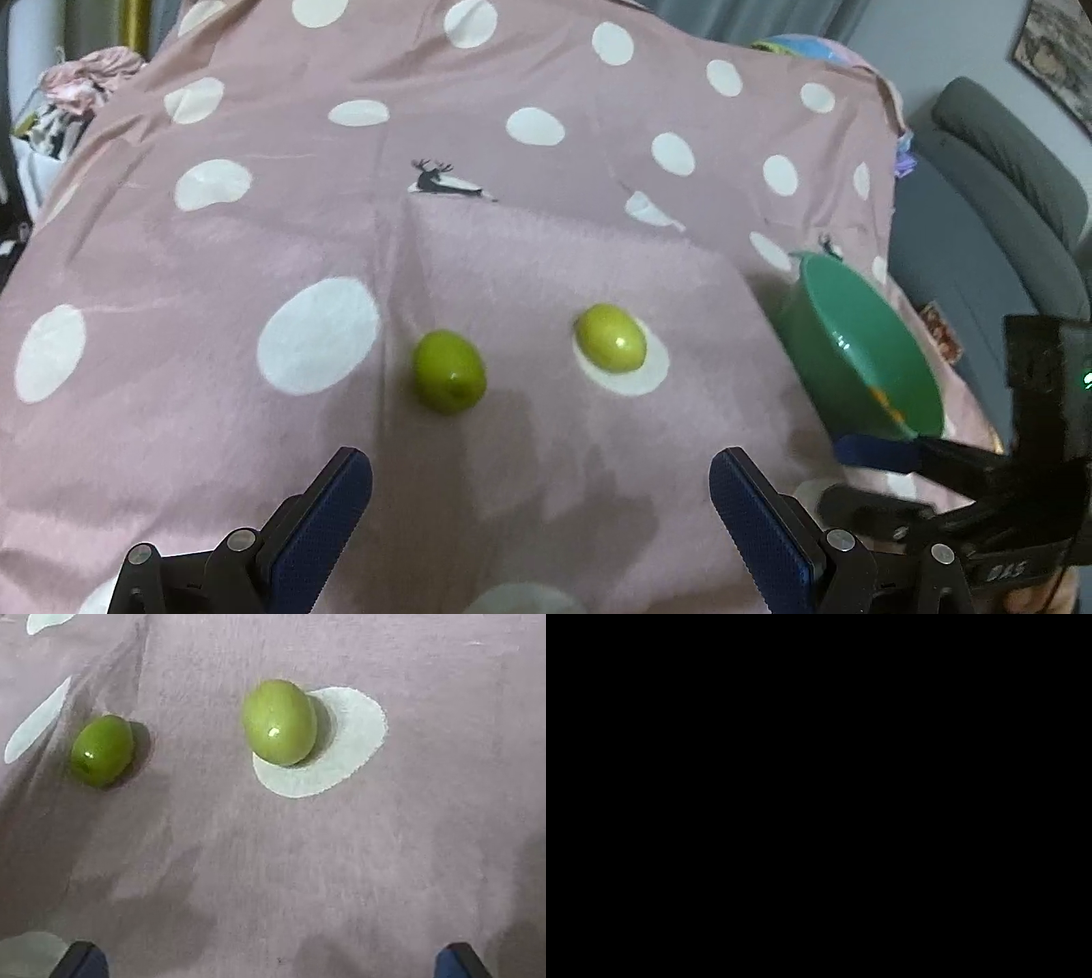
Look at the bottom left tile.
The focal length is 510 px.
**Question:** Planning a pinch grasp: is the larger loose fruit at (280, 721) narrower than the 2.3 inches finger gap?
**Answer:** Yes.

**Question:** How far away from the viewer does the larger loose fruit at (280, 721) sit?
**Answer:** 8.9 inches.

